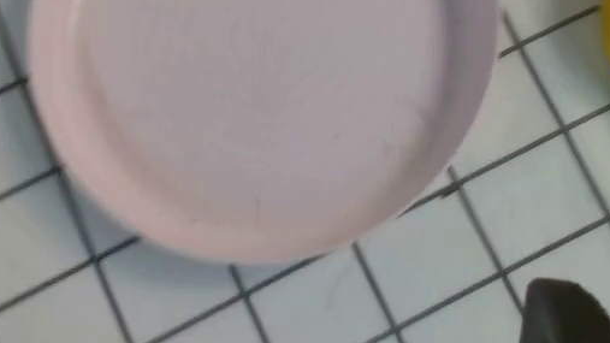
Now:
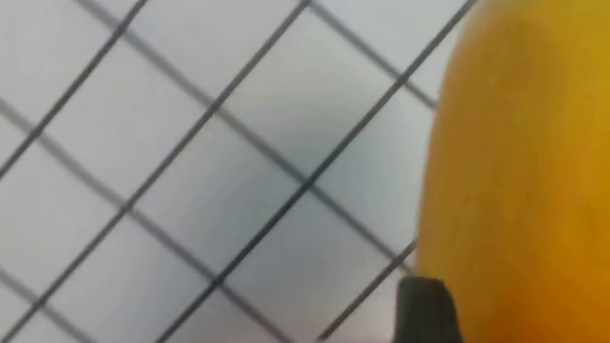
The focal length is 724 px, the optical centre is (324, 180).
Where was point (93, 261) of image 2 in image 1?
out of view
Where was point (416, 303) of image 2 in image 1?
on the gripper
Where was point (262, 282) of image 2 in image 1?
out of view
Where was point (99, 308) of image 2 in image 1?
out of view
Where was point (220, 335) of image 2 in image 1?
out of view
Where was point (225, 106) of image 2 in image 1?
out of view
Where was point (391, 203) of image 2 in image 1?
out of view
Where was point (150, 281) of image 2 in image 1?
out of view
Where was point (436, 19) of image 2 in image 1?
out of view
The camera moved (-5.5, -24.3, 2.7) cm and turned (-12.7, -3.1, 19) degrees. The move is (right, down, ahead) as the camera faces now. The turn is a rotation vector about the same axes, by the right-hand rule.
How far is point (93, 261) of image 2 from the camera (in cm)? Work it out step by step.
In image 1: out of view, so can't triangulate
Estimated depth ~ 26.7 cm
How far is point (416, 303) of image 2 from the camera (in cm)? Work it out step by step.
In image 1: it moves with the camera, so can't triangulate
Estimated depth ~ 10.5 cm
